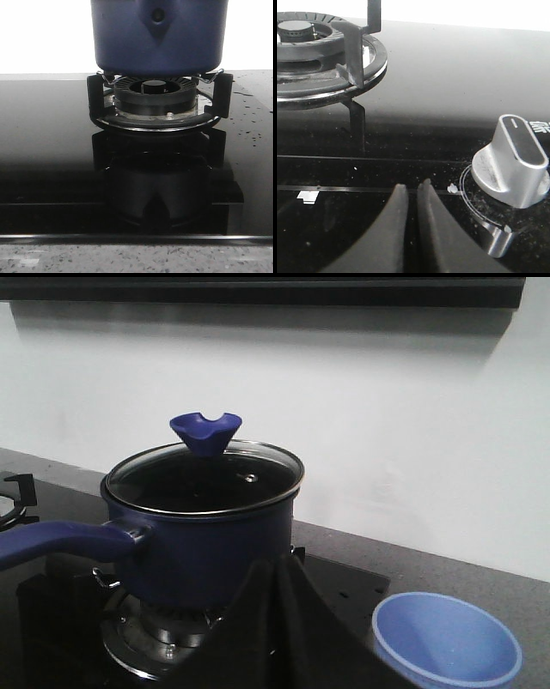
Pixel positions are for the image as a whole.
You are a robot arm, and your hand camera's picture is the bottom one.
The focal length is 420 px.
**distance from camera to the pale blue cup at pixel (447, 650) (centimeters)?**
30.4 centimeters, roughly.

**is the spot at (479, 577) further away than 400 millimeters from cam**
Yes.

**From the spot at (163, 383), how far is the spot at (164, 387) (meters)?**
0.007 meters

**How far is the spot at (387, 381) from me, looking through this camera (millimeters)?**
Depth: 533 millimeters.

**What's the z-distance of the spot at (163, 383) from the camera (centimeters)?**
Looks like 68.9 centimeters.

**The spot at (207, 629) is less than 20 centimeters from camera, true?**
No.

